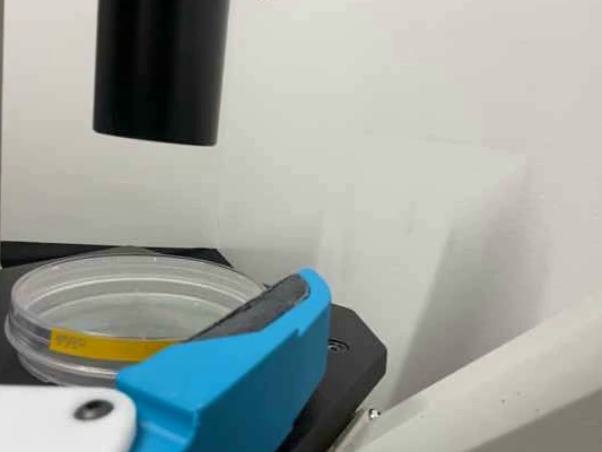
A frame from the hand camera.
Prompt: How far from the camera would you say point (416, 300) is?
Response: It's 43.7 centimeters away.

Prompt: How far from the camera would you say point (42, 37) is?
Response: It's 63.5 centimeters away.

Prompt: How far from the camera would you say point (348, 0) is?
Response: It's 50.7 centimeters away.

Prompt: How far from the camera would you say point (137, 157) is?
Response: It's 72.8 centimeters away.

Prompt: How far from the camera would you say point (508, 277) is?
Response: It's 35.8 centimeters away.

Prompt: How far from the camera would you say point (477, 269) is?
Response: It's 38.2 centimeters away.

